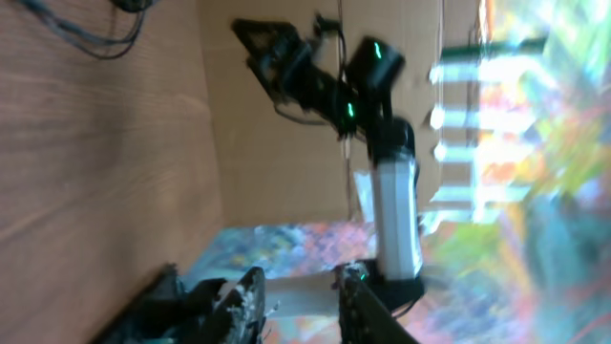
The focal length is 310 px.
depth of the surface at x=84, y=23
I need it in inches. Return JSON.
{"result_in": 18.8}
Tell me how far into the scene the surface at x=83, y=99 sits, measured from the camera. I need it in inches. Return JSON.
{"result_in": 18.3}
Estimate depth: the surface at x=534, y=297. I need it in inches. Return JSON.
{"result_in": 44.5}
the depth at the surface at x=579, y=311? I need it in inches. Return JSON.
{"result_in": 44.7}
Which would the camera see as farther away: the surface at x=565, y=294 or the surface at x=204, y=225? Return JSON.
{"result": "surface at x=565, y=294"}
